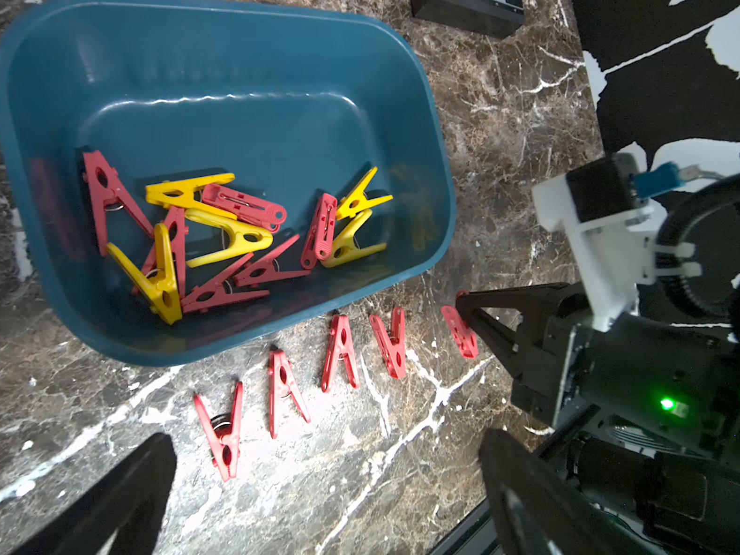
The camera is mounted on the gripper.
> Does the hand show up to the left of the clothespins at pixel [249, 238] in the frame?
(a) No (b) Yes
a
> What horizontal direction, left or right, takes the storage box at pixel [41, 90] to the clothespins at pixel [249, 238] in this picture?
(a) left (b) right
b
> In terms of distance from the camera, is the storage box at pixel [41, 90] closer or farther than the clothespins at pixel [249, 238]?
(a) farther (b) closer
b
